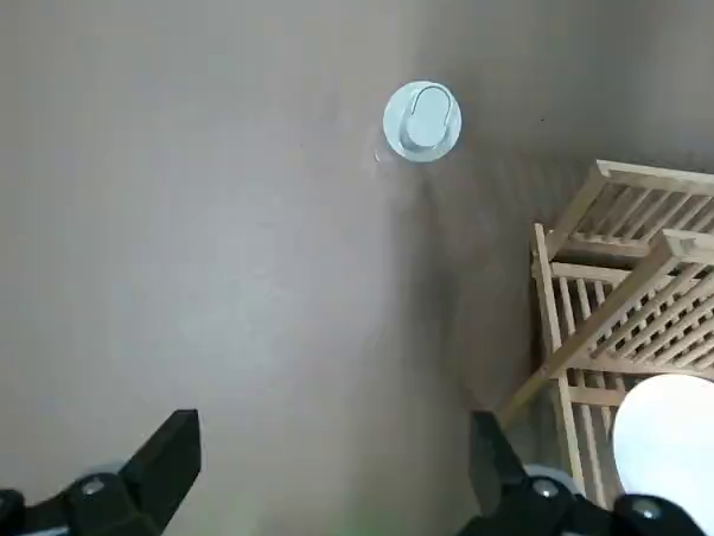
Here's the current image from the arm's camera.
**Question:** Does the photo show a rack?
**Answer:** Yep

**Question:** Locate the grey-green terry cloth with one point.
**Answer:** Can't see any grey-green terry cloth

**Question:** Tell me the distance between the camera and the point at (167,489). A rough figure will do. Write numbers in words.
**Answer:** One hundred nineteen millimetres

